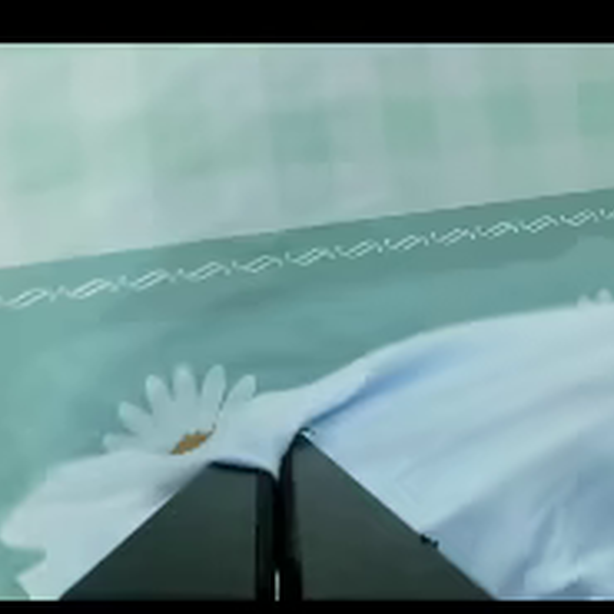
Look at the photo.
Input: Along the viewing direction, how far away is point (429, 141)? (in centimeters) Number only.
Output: 52.9
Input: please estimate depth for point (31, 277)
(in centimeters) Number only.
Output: 43.5
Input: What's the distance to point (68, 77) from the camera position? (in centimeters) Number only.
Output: 45.2
